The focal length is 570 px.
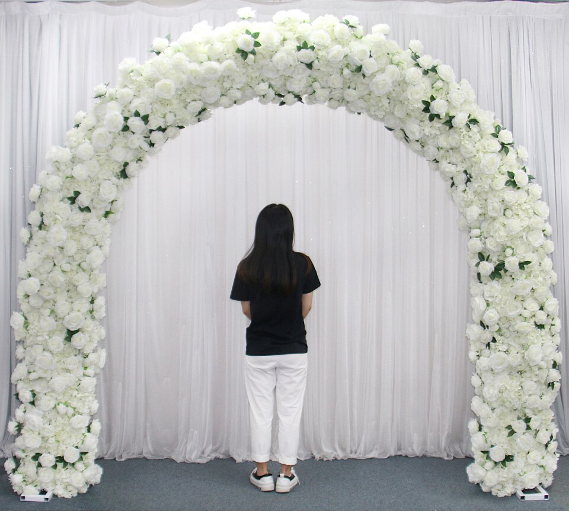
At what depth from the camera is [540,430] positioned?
9.70 ft

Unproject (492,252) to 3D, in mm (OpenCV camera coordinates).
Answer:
(1089, -31, 2963)

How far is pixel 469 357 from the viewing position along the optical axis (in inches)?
130

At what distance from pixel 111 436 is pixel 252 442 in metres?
1.01

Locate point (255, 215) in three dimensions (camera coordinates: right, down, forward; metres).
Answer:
(-0.19, -0.27, 3.57)

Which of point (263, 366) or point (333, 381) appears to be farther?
point (333, 381)

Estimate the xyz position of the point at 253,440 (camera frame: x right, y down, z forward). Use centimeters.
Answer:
(-17, 99, 308)

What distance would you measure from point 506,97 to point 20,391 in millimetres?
3282

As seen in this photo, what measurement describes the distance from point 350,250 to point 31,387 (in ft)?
6.51

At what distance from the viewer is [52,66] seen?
11.3 feet

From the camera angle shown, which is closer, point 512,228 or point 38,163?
point 512,228

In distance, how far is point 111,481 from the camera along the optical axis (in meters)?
3.17

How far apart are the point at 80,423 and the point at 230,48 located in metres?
2.05

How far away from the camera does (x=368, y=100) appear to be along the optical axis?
9.50ft

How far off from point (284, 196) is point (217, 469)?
171cm

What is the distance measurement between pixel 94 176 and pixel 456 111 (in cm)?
188

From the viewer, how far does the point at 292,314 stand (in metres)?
2.99

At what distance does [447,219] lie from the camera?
3609mm

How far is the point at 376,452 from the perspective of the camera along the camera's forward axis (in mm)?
3572

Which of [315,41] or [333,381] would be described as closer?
[315,41]

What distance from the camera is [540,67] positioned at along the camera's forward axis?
3.55 m
